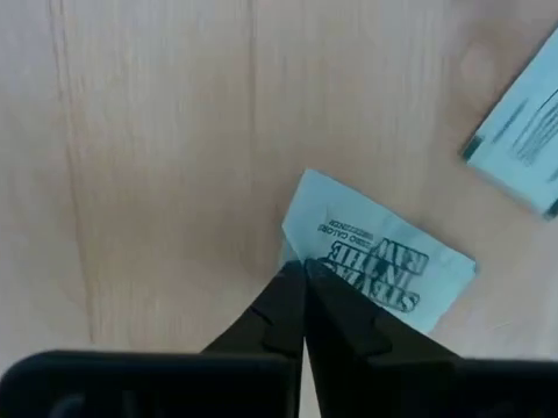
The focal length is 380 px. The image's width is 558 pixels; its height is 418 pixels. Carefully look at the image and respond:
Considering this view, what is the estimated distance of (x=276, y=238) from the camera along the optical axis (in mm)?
105

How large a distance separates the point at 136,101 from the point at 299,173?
4.5 cm

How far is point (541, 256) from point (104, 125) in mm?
130

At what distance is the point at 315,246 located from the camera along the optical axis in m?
0.107

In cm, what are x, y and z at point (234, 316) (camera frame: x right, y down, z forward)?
(-1.3, 3.2, 11.0)

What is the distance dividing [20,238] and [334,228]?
0.085 metres

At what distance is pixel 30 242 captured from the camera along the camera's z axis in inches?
3.78

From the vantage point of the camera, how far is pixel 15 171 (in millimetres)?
91

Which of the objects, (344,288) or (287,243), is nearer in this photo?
(344,288)

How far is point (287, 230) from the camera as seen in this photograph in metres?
0.105

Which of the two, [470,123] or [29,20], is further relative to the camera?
[470,123]

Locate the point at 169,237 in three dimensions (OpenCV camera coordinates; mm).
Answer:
(-30, 8, 101)

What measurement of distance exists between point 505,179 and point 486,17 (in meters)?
0.043

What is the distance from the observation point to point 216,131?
0.095 metres

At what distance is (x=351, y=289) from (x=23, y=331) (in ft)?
0.304

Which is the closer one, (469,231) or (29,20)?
(29,20)

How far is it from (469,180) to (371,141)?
1.21 inches

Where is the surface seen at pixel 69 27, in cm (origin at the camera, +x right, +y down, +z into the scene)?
(-4.9, -4.2, 8.4)

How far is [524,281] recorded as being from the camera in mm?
119

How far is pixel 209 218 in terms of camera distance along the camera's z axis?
0.101 m

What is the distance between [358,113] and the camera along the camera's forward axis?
9.9cm
